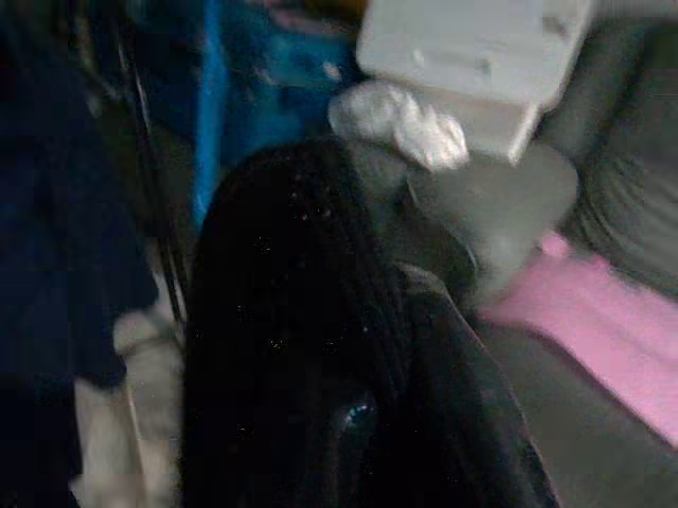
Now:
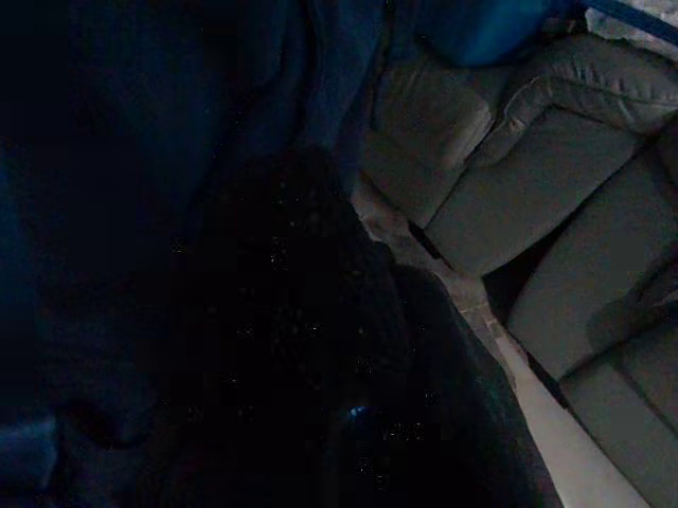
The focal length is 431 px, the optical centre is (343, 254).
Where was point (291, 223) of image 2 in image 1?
moved
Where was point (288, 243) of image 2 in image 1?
moved
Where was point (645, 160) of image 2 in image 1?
[394, 224]
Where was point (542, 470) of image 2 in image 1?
on the gripper
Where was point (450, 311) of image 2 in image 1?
on the gripper
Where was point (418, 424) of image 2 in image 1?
on the gripper
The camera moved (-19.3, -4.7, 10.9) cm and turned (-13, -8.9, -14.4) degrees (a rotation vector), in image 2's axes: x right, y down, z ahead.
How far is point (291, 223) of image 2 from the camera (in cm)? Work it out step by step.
Match in image 1: it moved, so can't triangulate
Estimated depth ≈ 6.3 cm
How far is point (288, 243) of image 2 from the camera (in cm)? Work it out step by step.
Match in image 1: it moved, so can't triangulate
Estimated depth ≈ 6.2 cm
